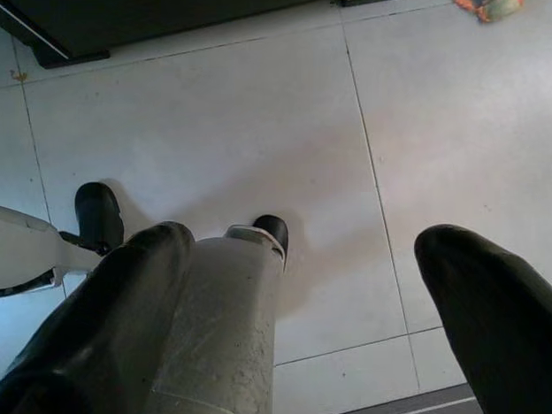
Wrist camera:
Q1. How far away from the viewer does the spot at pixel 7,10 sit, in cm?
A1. About 42cm from the camera.

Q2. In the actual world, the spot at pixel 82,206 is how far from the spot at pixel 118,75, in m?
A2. Best guess: 0.23m.

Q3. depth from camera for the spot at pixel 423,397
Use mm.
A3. It's 648mm away.

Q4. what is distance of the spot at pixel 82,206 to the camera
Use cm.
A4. The camera is 60cm from the spot at pixel 82,206.

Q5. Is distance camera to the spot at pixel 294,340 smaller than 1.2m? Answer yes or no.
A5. yes

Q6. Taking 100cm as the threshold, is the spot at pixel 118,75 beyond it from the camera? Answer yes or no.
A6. no

